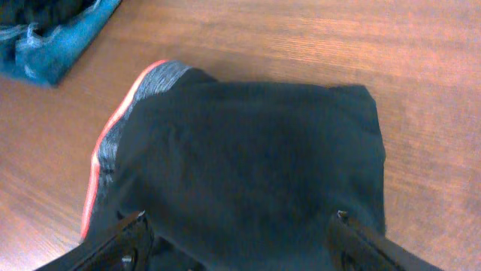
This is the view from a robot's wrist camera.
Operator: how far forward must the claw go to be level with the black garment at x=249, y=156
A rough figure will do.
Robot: Approximately 10 cm.
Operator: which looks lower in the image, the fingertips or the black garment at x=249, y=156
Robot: The fingertips.
